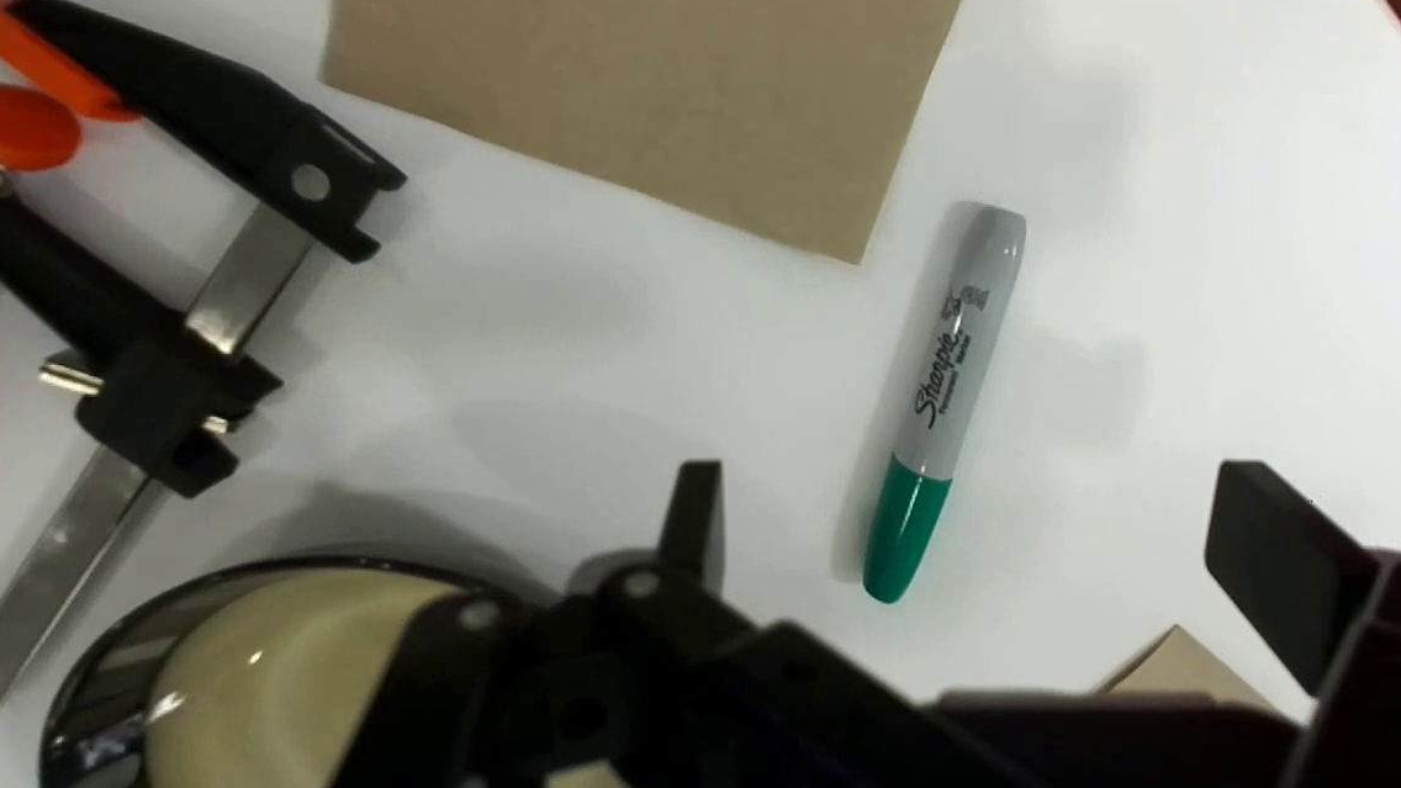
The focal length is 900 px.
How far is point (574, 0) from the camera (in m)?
0.25
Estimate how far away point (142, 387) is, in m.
0.27
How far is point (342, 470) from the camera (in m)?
0.30
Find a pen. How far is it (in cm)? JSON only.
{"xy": [987, 266], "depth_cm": 27.2}
